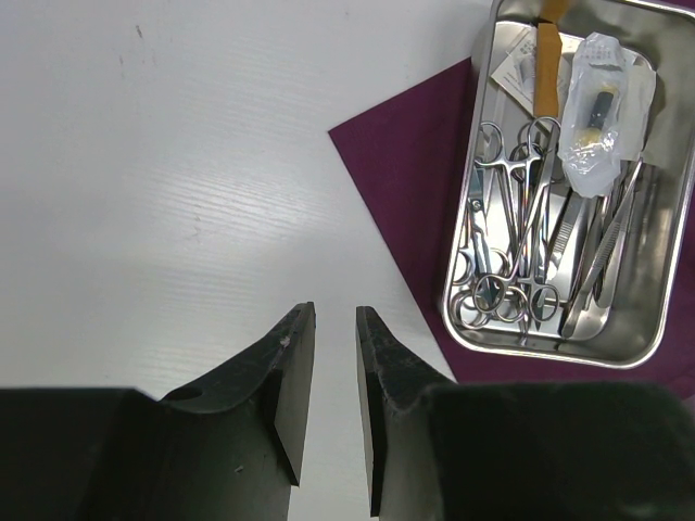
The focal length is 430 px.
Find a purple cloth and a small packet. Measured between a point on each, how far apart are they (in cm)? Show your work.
Purple cloth: at (402, 149), depth ~ 30.0 cm
Small packet: at (590, 136), depth ~ 30.1 cm
Offset across the image ~ 13.5 cm
Depth offset = 30.1 - 30.0 = 0.1 cm
Distance = sqrt(offset across the image**2 + depth offset**2) = sqrt(13.5**2 + 0.1**2) = 13.5 cm
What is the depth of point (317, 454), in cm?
30.9
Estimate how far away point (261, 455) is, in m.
0.077
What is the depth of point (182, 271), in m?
0.290
